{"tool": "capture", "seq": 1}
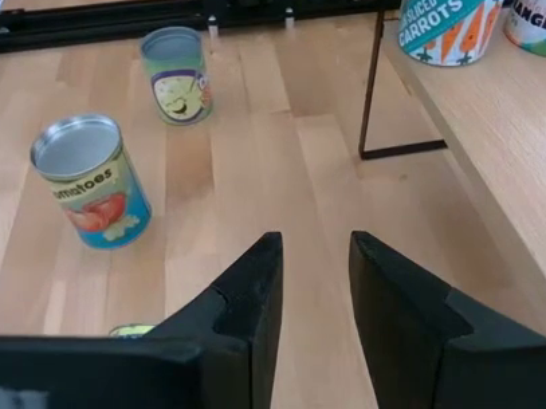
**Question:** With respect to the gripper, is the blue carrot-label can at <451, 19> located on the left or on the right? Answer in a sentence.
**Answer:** For alignment with the blue carrot-label can at <451, 19>, the direction of travel is right.

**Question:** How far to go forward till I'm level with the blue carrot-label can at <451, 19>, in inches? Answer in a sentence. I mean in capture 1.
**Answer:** Along where the gripper points, the separation between its tips and the blue carrot-label can at <451, 19> is 7.8 inches.

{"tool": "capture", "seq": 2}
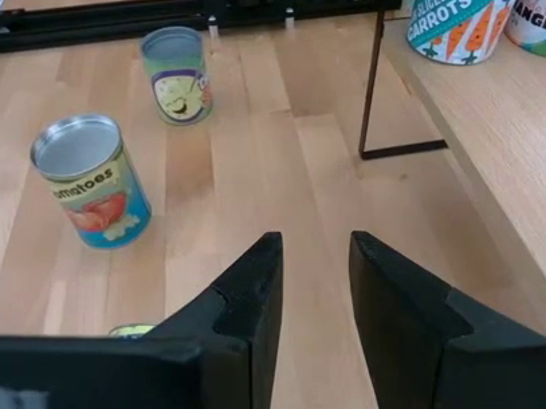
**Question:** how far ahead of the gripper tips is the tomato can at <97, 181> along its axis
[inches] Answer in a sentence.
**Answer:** The approach depth from the fingertips to the tomato can at <97, 181> is about 8.2 inches.

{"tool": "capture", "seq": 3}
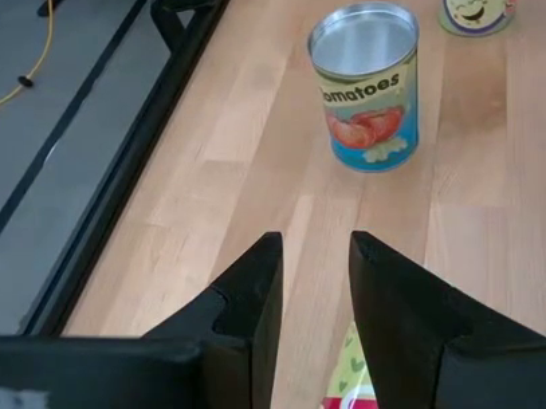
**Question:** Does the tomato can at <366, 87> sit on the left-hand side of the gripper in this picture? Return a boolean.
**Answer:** False

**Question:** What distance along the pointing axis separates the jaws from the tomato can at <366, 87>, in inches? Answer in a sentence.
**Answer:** In the pointing direction, the distance still to close between the jaws and the tomato can at <366, 87> is 6.4 inches.

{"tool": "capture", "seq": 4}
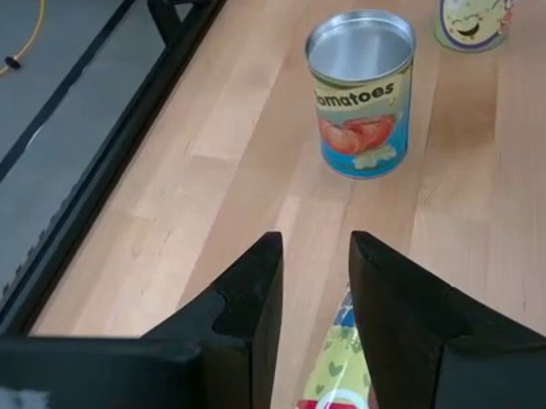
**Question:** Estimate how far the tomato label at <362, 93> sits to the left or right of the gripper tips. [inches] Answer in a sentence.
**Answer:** Measured left/right from the fingertips, the tomato label at <362, 93> sits 1.7 inches to the right.

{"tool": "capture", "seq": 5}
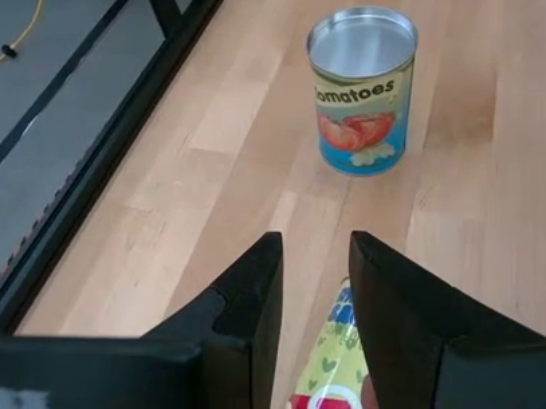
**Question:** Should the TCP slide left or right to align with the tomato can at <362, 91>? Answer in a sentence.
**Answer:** Compared with the jaws, the tomato can at <362, 91> is off to the right.

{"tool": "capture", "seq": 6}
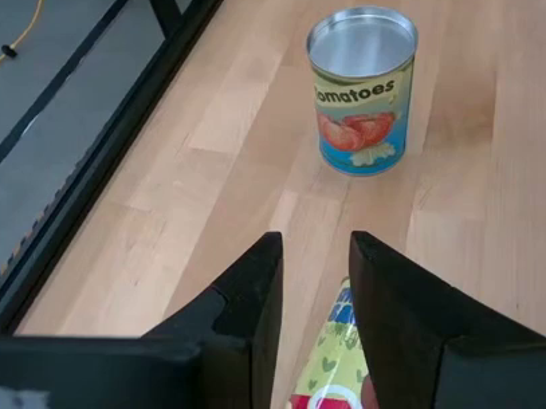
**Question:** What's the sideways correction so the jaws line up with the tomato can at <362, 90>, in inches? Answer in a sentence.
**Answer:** In the left-right direction, the tomato can at <362, 90> is displaced from the claw by 1.7 inches to the right.

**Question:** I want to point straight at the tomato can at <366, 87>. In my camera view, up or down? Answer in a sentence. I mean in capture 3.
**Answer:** In the wrist camera image, pointing straight at the tomato can at <366, 87> requires the gripper to move up.

